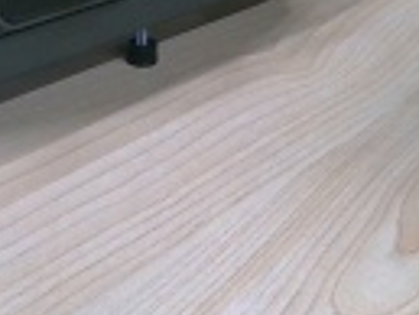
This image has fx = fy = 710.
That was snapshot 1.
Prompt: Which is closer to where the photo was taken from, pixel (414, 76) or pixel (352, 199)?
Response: Pixel (352, 199)

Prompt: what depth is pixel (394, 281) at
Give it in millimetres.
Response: 232 mm

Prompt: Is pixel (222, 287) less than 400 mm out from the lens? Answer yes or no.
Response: Yes

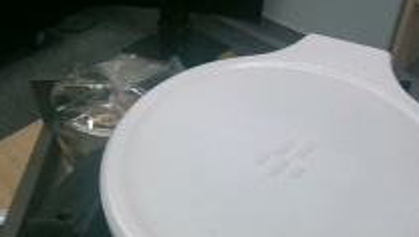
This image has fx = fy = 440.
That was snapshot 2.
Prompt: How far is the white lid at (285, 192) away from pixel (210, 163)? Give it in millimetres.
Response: 14 mm

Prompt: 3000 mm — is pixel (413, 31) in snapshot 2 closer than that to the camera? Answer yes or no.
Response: Yes

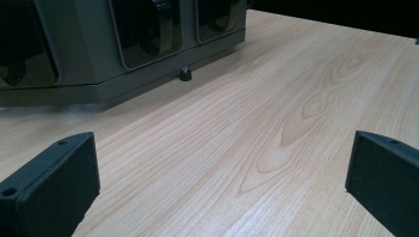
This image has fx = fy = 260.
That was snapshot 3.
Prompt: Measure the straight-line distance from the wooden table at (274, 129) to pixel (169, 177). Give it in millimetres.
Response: 112 mm

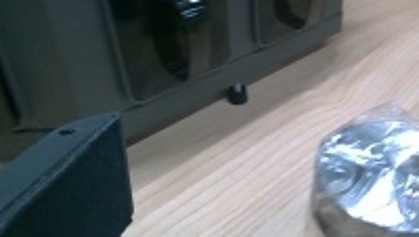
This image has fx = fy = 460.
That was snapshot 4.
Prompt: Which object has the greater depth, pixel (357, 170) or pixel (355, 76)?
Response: Pixel (355, 76)

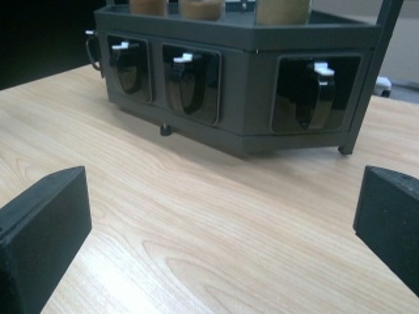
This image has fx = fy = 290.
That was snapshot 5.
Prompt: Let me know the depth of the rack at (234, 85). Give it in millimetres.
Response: 301 mm

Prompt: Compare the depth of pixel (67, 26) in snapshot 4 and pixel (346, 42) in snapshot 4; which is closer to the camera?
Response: Pixel (67, 26) in snapshot 4

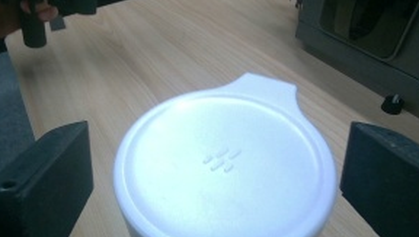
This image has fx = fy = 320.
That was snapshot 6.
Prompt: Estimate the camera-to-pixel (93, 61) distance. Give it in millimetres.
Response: 385 mm

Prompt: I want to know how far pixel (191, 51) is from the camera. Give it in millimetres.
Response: 395 mm

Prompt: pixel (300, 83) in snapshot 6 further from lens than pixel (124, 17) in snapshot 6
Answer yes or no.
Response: No

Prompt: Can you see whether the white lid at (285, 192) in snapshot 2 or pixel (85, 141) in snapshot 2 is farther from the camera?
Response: Pixel (85, 141) in snapshot 2

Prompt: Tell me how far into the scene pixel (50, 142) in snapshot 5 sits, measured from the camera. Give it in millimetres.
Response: 377 mm

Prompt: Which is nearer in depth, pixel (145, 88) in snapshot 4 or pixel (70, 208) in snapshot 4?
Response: Pixel (70, 208) in snapshot 4

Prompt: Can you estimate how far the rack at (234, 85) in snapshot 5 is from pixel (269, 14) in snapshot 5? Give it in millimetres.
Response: 83 mm

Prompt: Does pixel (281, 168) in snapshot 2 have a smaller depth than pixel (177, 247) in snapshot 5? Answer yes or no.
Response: Yes

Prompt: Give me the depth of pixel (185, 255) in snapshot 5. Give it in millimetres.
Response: 233 mm

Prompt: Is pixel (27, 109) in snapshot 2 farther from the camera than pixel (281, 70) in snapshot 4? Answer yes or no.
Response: Yes

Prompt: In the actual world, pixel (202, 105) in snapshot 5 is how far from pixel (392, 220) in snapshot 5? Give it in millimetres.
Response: 274 mm

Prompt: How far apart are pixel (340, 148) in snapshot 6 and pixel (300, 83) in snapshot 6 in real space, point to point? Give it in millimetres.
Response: 95 mm

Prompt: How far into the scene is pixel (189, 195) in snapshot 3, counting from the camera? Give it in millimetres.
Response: 178 mm

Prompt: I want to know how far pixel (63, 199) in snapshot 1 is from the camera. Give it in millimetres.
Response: 243 mm

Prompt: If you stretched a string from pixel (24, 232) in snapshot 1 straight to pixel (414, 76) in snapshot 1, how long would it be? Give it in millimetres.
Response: 220 mm

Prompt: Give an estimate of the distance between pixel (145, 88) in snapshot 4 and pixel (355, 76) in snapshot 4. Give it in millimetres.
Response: 186 mm

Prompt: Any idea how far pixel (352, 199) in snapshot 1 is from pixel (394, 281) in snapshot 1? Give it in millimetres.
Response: 42 mm

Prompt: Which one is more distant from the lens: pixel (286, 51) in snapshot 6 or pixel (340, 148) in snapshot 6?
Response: Pixel (286, 51) in snapshot 6

